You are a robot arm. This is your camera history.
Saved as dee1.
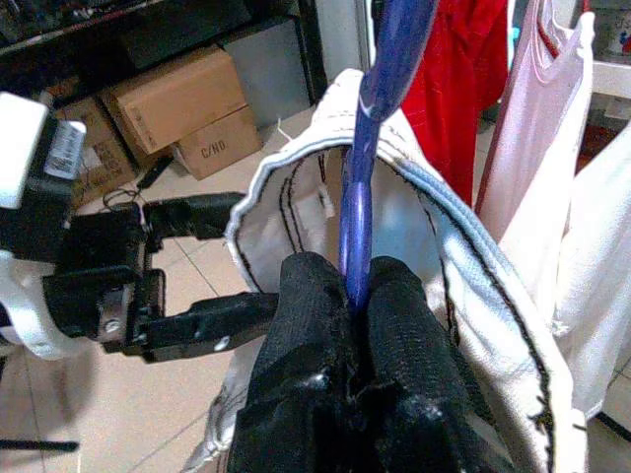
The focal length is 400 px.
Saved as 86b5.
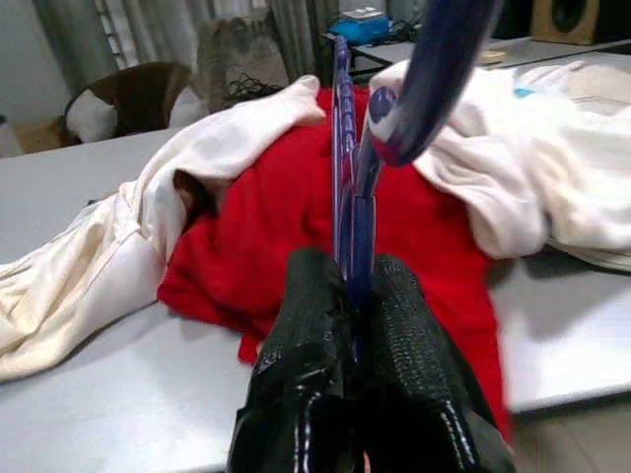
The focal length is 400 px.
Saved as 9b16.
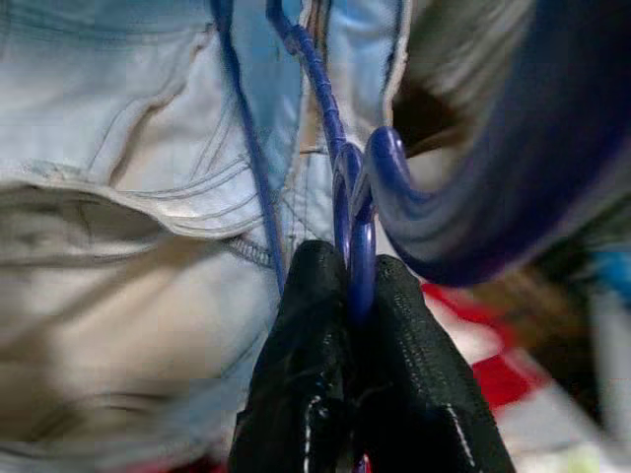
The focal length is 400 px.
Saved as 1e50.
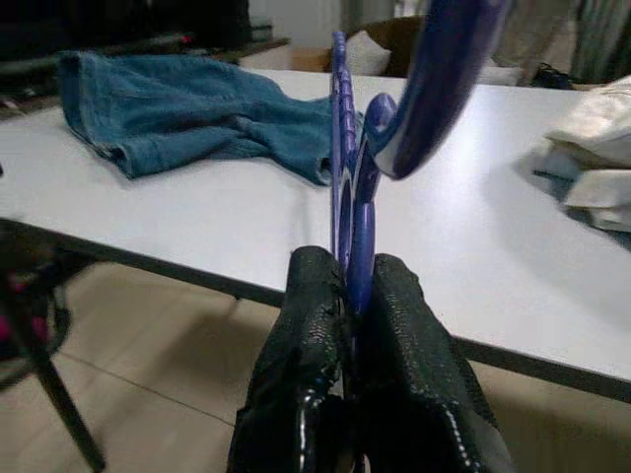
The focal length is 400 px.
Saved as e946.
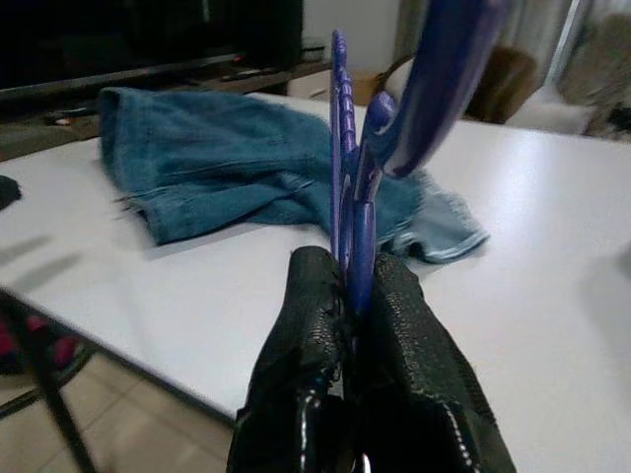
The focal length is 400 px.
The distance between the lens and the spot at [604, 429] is 207 mm.
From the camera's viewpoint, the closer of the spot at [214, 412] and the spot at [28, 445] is the spot at [214, 412].
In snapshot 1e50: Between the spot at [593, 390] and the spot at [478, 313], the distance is 65 mm.
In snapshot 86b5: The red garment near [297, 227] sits 234 mm from the camera.
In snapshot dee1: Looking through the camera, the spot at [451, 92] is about 469 mm away.
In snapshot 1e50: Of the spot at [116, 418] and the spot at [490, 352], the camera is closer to the spot at [490, 352].
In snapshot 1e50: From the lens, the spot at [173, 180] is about 396 mm away.
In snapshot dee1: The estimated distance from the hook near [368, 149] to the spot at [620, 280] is 406 mm.
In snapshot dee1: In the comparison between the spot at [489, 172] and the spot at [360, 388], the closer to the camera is the spot at [360, 388].
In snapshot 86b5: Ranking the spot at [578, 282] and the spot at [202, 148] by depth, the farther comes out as the spot at [202, 148].
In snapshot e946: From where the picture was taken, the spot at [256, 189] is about 385 mm away.
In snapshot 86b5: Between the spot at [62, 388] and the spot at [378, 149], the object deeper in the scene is the spot at [62, 388].
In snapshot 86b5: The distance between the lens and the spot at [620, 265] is 241 mm.
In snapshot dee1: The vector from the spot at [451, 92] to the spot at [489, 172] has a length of 166 mm.
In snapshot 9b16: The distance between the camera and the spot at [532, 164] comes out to 47 mm.
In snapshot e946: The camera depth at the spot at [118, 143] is 458 mm.
